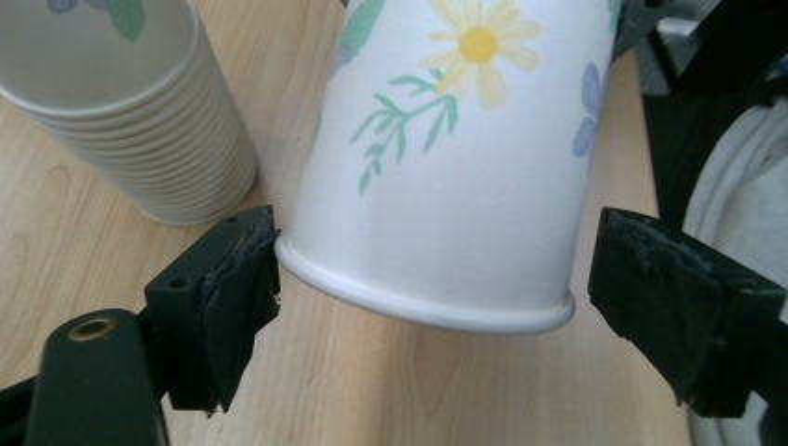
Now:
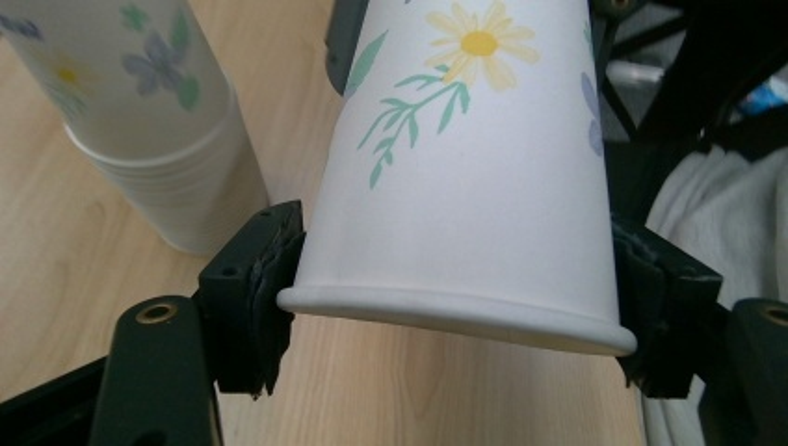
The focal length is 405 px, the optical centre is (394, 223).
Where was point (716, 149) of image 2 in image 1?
[781, 102]
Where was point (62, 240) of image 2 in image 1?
[21, 209]
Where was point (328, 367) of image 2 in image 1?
[325, 355]
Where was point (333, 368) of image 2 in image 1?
[332, 357]
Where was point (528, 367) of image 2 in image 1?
[557, 355]
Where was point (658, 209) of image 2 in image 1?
[711, 172]
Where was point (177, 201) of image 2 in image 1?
[137, 162]
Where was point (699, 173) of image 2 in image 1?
[761, 130]
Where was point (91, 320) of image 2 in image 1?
[56, 301]
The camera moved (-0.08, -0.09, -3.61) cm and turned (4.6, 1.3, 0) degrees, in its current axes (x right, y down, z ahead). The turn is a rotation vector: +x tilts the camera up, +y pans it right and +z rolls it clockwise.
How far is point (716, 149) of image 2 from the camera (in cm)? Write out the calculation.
Same point in image 1: (781, 102)
Lens distortion: small
With the camera's turn undone = (781, 102) rotated by (-4.6, -1.3, 0) degrees = (756, 139)
Shift in x = 756 - 716 = 40 px
Pixels from centre = 756 - 394 = 362 px
Depth = (focal length * move right - pixels from centre * move ahead) / shift = (405 * (-0.08) - 362 * (-3.61)) / 40 = (-32.4 - (-1306.82)) / 40 = 1274.42 / 40 = 31.9 cm
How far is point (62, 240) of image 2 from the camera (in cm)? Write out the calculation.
Same point in image 1: (21, 209)
Lens distortion: small
With the camera's turn undone = (21, 209) rotated by (-4.6, -1.3, 0) degrees = (3, 242)
Shift in x = 3 - 62 = -59 px
Pixels from centre = 3 - 394 = -391 px
Depth = (focal length * move right - pixels from centre * move ahead) / shift = (405 * (-0.08) - (-391) * (-3.61)) / (-59) = (-32.4 - 1411.51) / (-59) = -1443.91 / (-59) = 24.5 cm
